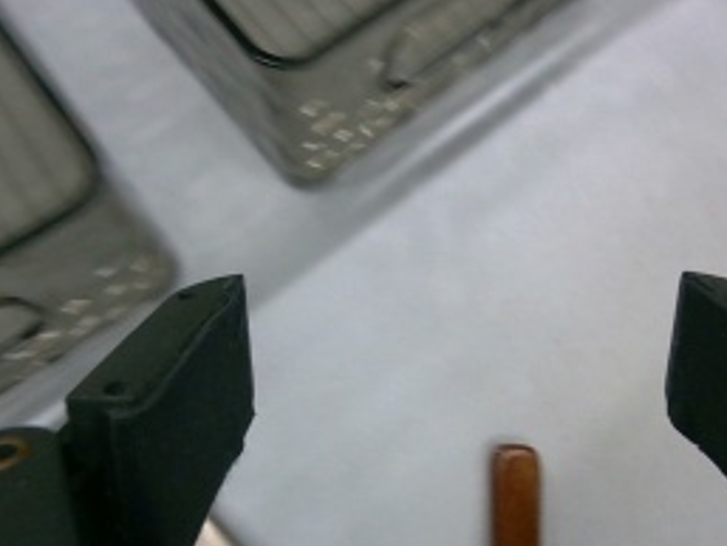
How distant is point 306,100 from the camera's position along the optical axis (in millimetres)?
156

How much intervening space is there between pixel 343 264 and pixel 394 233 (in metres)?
0.021

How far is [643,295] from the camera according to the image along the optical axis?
0.208 metres

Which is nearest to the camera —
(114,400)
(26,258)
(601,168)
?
(114,400)

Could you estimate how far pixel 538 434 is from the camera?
196 millimetres

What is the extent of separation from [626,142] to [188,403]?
7.83 inches

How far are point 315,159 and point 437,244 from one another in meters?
0.051

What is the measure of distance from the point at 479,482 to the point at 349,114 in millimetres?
120

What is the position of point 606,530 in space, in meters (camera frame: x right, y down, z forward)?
(0.077, 0.082, 0.189)

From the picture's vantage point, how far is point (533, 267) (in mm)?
210

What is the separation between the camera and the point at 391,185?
0.216 m

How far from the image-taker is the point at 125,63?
0.225m

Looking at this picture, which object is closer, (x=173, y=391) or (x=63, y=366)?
(x=173, y=391)

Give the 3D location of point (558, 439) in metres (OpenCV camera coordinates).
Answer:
(0.064, 0.054, 0.195)

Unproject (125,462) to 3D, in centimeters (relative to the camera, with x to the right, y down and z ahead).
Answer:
(-2.5, 2.0, 6.6)

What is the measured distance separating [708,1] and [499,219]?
0.134 m

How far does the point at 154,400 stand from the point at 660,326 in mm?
186

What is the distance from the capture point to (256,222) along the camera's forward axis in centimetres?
21.2

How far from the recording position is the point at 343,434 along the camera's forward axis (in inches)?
7.68

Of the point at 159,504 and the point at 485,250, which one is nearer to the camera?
the point at 159,504

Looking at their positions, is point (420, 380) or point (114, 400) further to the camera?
point (420, 380)

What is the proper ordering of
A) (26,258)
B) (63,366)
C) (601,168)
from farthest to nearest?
(601,168)
(63,366)
(26,258)

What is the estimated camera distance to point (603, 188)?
21.7 centimetres
